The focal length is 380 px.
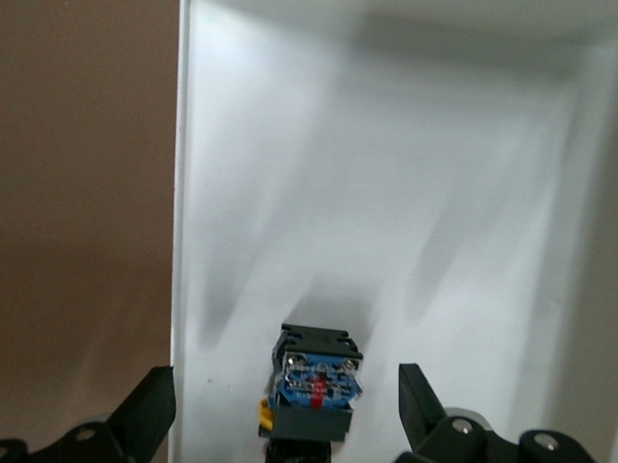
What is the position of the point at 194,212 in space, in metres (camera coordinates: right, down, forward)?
(-0.066, -0.011, 0.220)

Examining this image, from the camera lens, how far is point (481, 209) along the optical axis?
235mm

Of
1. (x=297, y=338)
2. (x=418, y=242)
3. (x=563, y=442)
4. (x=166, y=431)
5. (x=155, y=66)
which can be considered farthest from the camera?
(x=155, y=66)

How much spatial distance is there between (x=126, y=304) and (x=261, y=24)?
232 millimetres

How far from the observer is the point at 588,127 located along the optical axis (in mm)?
231

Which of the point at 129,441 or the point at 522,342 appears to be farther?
the point at 522,342

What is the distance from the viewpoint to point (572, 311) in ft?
0.796

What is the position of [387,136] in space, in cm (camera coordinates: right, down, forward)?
(4.6, -5.6, 22.5)

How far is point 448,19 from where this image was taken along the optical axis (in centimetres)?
21.6

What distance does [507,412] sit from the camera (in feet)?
0.848

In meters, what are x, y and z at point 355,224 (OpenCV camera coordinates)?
(0.028, -0.004, 0.231)

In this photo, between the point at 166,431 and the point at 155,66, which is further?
the point at 155,66

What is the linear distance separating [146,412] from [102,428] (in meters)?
0.020

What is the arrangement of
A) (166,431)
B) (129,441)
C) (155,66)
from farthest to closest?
(155,66) > (166,431) > (129,441)

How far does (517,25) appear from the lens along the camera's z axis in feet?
0.689

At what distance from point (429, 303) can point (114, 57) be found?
11.29 inches

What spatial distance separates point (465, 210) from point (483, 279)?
0.155 feet

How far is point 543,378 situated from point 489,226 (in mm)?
114

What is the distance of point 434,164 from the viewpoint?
0.230m

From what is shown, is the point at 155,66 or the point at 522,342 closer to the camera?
the point at 522,342

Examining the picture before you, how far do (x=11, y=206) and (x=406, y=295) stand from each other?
0.995ft

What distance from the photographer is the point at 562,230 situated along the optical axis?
0.242m

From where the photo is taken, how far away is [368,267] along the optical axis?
235mm
